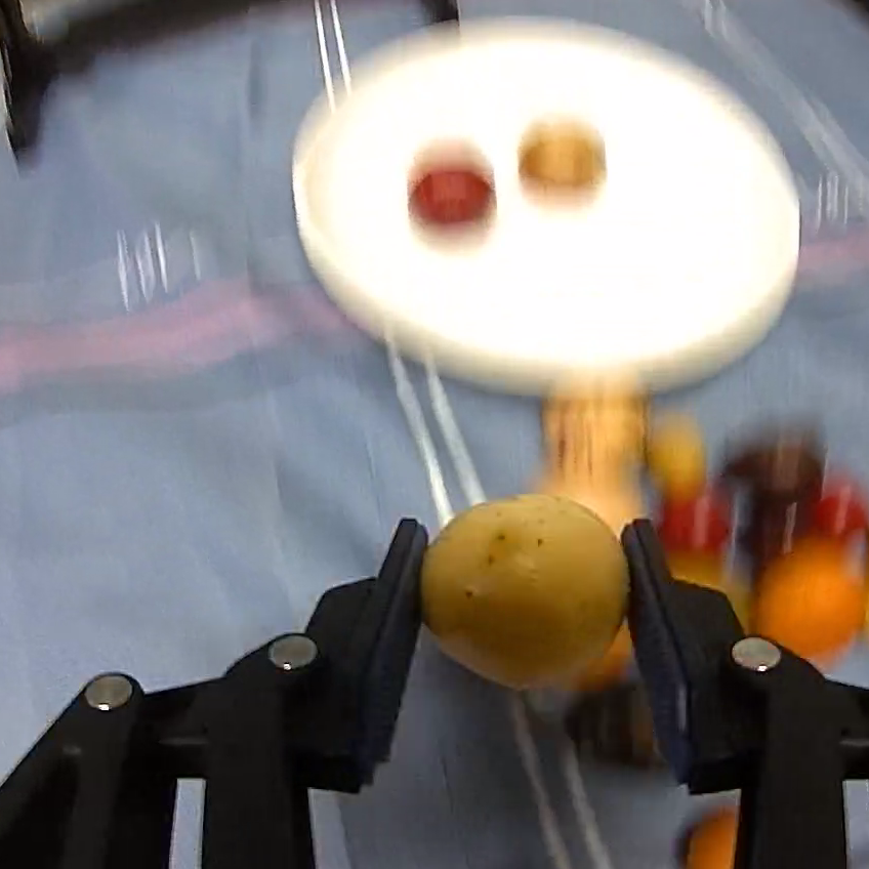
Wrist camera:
- Tell me if the yellowish fruit at pixel (564, 158) is wider than 1.9 centimetres. Yes or no?
- Yes
- Which one's further back, the blue striped cloth at pixel (111, 443) or the yellowish fruit at pixel (564, 158)?
- The yellowish fruit
- Which of the yellow-brown pear at pixel (525, 604) and the white round plate at pixel (357, 255) is at the front, depth-wise?
- The yellow-brown pear
- From the camera, how far is the red fruit at pixel (453, 197)? No need to be exact. Don't use digits.
- Twenty-eight centimetres
